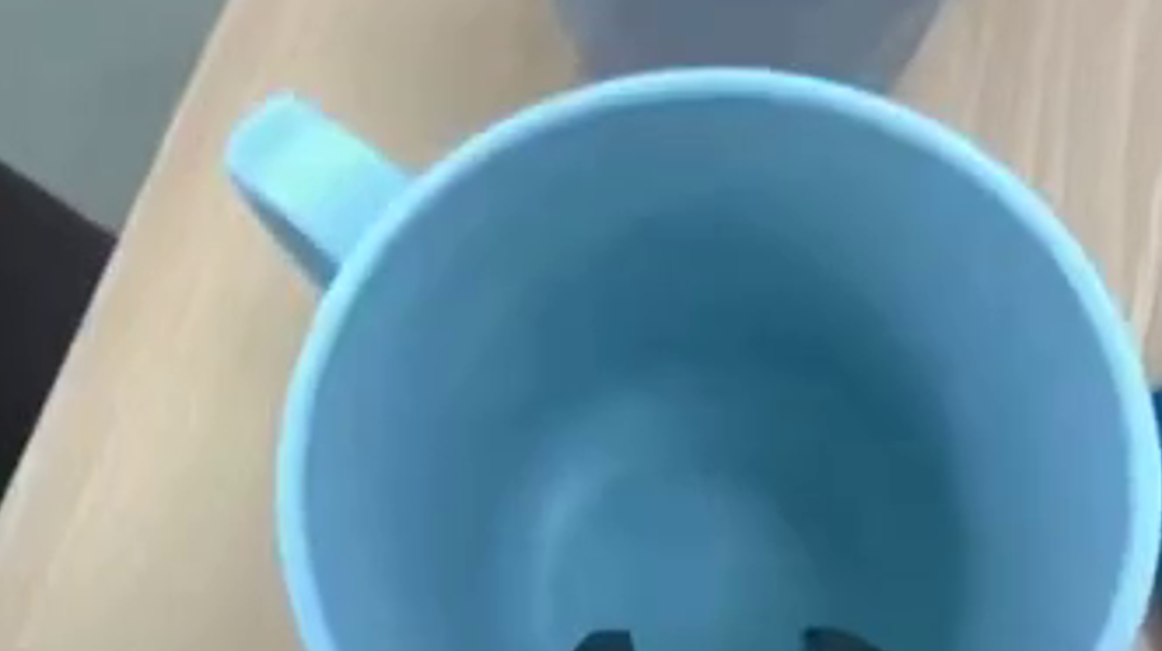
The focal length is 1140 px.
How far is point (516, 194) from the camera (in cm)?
11.6
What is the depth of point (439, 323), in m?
0.124
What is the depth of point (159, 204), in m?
0.227
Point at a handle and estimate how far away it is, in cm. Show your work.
Position in the image: (316, 183)
Edges: (267, 222), (343, 131)
Apparent size = √((343 - 267)² + (222 - 131)²) = 119 px
Physical size ≈ 1.5 cm
Distance = focal length · physical size / apparent size = 1140 · 1.5 / 119 = 14.4 cm
